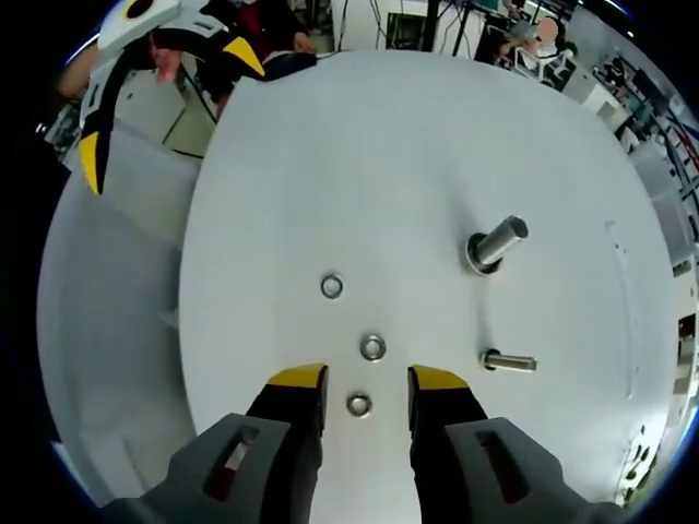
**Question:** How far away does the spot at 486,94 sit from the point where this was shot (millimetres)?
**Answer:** In camera coordinates, the spot at 486,94 has a depth of 268 mm.

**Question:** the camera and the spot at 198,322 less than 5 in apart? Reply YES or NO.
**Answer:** NO

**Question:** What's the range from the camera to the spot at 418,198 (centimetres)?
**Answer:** Measured from the camera, the spot at 418,198 is 20.1 cm away.

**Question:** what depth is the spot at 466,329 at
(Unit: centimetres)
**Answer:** The spot at 466,329 is at a depth of 16.5 cm.

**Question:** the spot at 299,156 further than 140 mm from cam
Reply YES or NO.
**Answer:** YES

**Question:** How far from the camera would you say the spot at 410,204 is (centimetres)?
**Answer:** The depth of the spot at 410,204 is 19.9 cm.

